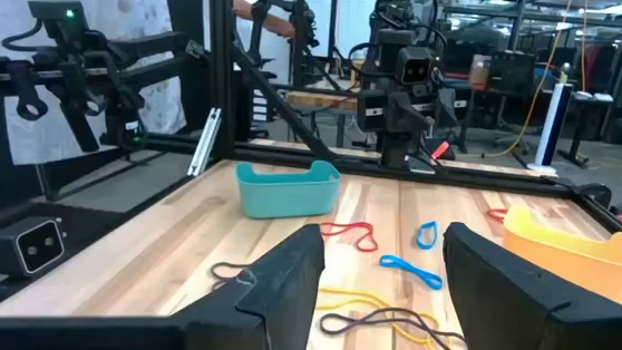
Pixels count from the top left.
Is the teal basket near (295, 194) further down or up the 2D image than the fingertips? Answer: Up.
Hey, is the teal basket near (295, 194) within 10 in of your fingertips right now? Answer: Nope.
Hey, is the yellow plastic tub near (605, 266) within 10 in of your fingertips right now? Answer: Nope.
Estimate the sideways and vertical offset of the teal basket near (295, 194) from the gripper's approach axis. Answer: 3.8 in left, then 5.9 in down.
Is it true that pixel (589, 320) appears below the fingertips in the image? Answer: Yep.
